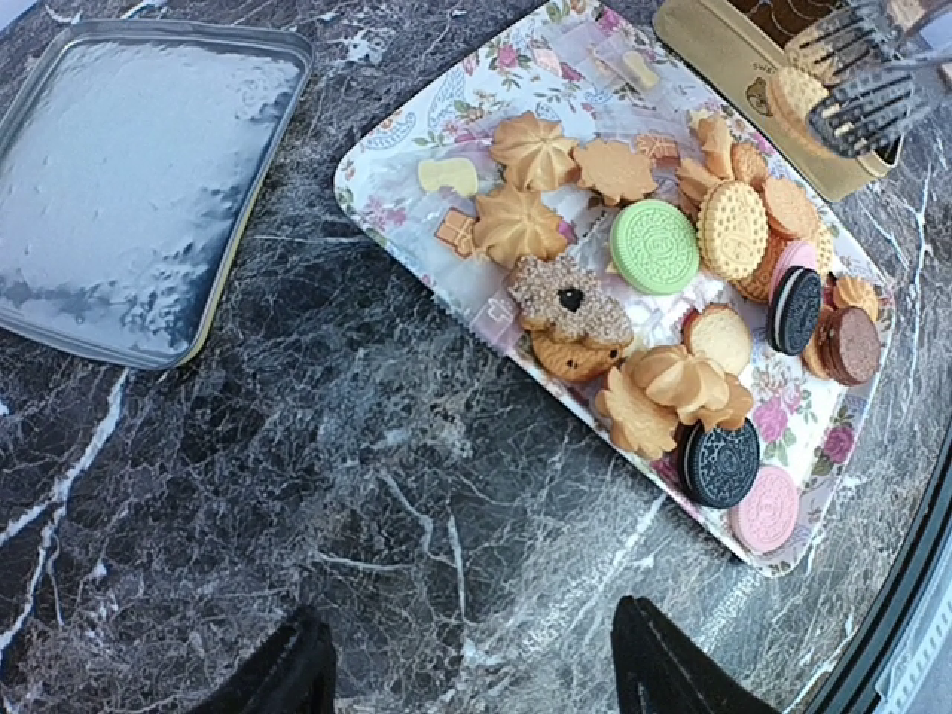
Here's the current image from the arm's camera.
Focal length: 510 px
| gripper-frame up/down to the flowery tray at [554, 66] | Up: 0.134 m. |
| finger alignment to the brown round cookie at [851, 348] | Right: 0.207 m, up: 0.002 m. |
| alignment offset from the gripper's centerline to the round tan cookie at [732, 223] | Right: 0.120 m, up: 0.060 m. |
| sideways alignment to the flowery tray at [554, 66] | Right: 0.047 m. |
| tool tip to the brown round cookie at [851, 348] along axis | 0.144 m. |
| remaining stroke from the gripper tips to the round tan cookie at [732, 223] | 0.152 m. |
